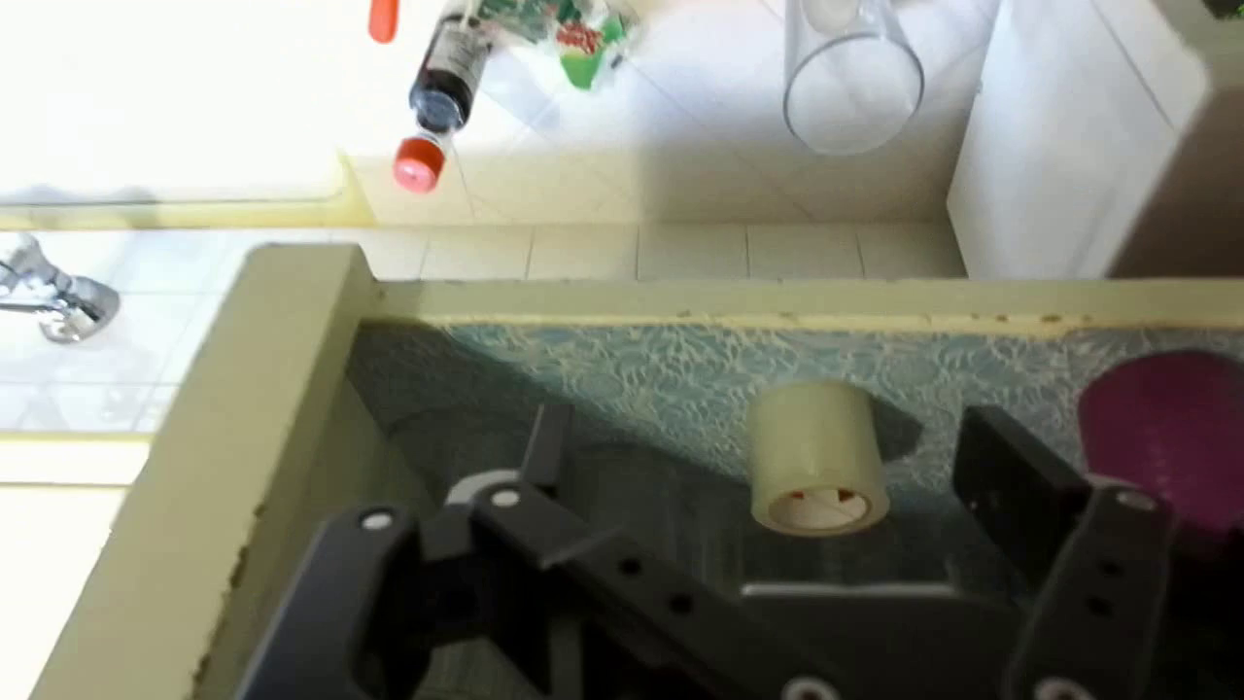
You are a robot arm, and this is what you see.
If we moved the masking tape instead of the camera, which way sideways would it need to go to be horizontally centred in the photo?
left
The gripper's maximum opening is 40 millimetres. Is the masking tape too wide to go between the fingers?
Yes
